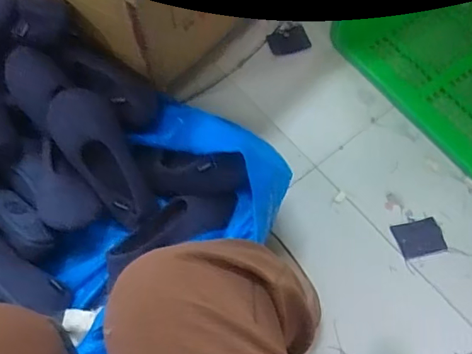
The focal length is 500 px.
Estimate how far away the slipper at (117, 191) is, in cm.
82.3
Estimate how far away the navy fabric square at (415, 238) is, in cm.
84.3
